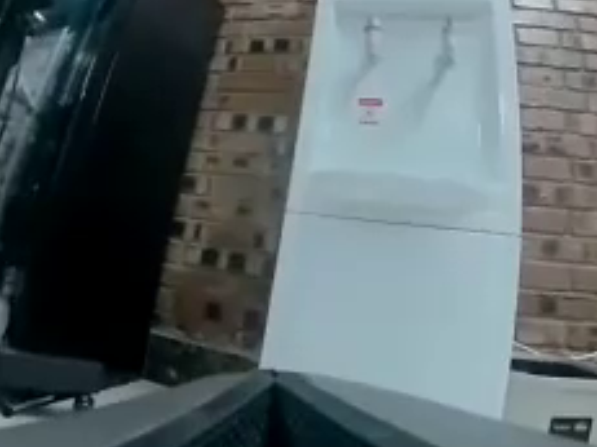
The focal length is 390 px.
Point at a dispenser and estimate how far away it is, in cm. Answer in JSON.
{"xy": [404, 182], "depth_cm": 44.3}
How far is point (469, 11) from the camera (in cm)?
50.5
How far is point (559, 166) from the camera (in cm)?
76.2
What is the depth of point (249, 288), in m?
0.880
